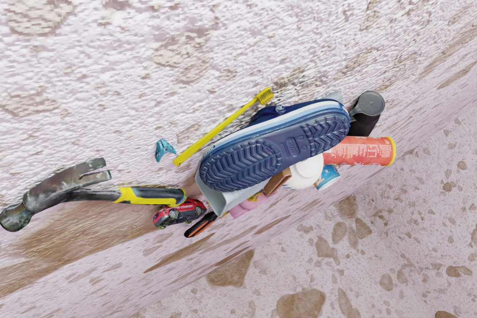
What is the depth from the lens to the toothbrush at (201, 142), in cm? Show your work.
Opposite edges: (176, 165), (271, 91)
True size parallel to the image plane ≈ 18.0 cm
Apparent size = √((271 - 176)² + (165 - 91)²) = 120 px
Focal length ≈ 410 px
Distance from the camera = focal length × true size / apparent size = 410 × 18.0 / 120 = 61.5 cm
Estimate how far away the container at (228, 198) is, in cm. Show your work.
Opposite edges: (195, 174), (266, 184)
True size parallel to the image plane ≈ 13.2 cm
Apparent size = √((266 - 195)² + (184 - 174)²) = 72 px
Distance from the camera = focal length × true size / apparent size = 410 × 13.2 / 72 = 75.2 cm
